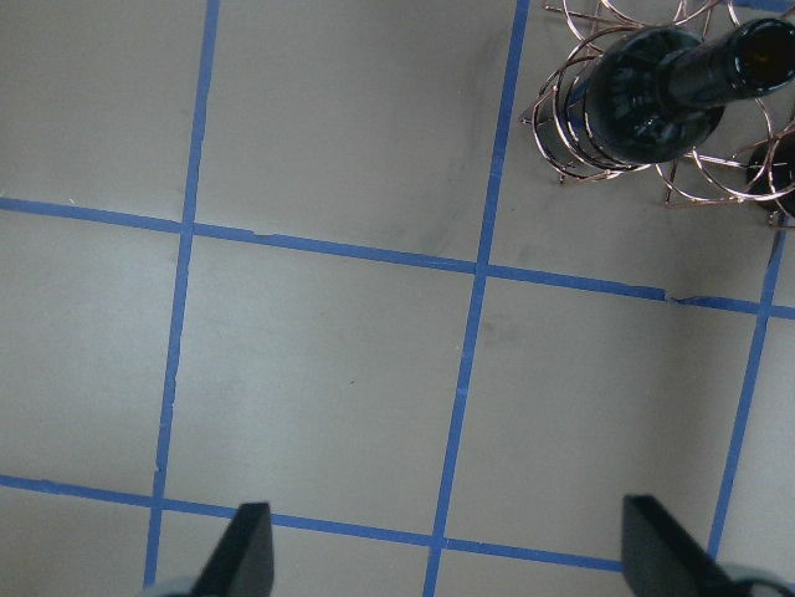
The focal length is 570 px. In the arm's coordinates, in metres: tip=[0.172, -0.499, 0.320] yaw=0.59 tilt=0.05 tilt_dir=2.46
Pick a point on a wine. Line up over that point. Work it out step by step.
Wine: pixel (650, 100)
Going straight down, the gripper lands at: (421, 350)
Gap right in the picture ≈ 0.115 m
Gap up in the picture ≈ 0.150 m
Picture right, in the arm's axes = (cos(yaw), sin(yaw)) = (cos(0.59), sin(0.59)) = (0.831, 0.556)
Picture up, in the arm's axes = (-sin(yaw), cos(yaw)) = (-0.556, 0.831)
Move = gap right × picture right + gap up × picture up = 0.115 × (0.831, 0.556) + 0.150 × (-0.556, 0.831) = (0.012, 0.189) m
New position = tip + move = (0.172, -0.499) + (0.012, 0.189) = (0.184, -0.310) m
Length of the move = √(0.012² + 0.189²) = 0.189 m
Lined up before moving (within 0.02 m)? 0.189 ≥ 0.02, so no
